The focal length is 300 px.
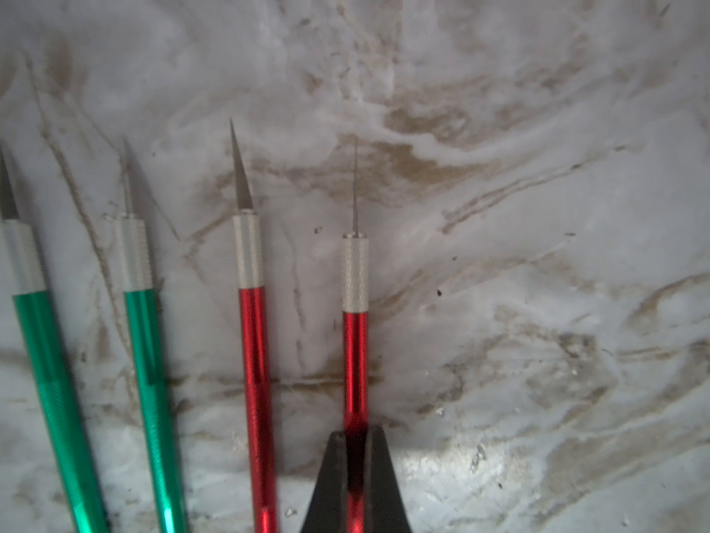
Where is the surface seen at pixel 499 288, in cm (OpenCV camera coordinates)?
(4.3, 0.6, 9.1)

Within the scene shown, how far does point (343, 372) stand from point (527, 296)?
60 millimetres

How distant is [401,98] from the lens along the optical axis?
3.42 inches

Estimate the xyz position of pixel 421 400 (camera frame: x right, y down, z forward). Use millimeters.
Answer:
(21, 40, 94)

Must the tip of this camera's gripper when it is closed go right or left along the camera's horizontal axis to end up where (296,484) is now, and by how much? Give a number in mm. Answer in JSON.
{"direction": "left", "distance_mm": 17}

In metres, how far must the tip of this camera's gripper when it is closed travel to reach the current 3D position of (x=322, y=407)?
0.014

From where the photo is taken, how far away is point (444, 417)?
0.310 ft

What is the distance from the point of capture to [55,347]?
0.303 feet

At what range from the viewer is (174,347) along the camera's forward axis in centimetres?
9.5

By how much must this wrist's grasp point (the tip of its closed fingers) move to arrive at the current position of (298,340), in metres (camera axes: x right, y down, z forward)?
(-0.015, -0.031, 0.000)

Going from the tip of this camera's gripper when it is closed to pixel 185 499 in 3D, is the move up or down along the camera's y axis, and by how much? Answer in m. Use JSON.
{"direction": "down", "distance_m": 0.022}

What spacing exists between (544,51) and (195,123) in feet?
0.329

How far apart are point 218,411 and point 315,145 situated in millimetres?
85

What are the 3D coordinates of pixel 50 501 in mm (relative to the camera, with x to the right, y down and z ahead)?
(-109, 78, 101)

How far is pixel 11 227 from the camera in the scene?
0.285 feet

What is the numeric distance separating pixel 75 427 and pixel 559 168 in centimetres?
16.8

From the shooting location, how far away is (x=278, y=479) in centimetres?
9.8

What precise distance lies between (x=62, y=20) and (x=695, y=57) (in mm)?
176

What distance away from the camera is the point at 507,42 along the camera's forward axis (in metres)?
0.085

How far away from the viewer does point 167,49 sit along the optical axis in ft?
0.286

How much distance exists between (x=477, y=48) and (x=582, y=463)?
0.396 feet

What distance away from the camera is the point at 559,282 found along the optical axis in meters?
0.090
